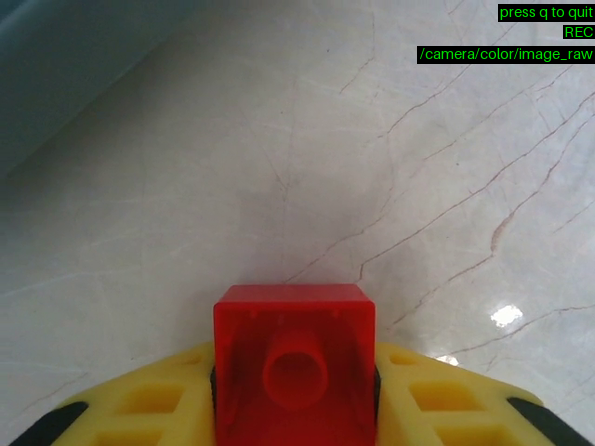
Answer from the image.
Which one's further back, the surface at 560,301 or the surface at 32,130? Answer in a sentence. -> The surface at 560,301, it's more distant.
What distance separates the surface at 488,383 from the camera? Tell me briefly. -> About 6.6 centimeters from the camera.
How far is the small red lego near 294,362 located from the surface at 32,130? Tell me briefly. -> Straight line: 6.7 centimeters.
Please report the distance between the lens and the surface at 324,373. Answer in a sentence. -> I'd say 7.1 centimeters.
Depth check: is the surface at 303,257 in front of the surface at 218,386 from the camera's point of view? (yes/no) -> No
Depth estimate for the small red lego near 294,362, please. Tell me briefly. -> Depth: 7.5 centimeters.
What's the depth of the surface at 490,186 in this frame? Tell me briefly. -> Estimated at 9.3 centimeters.
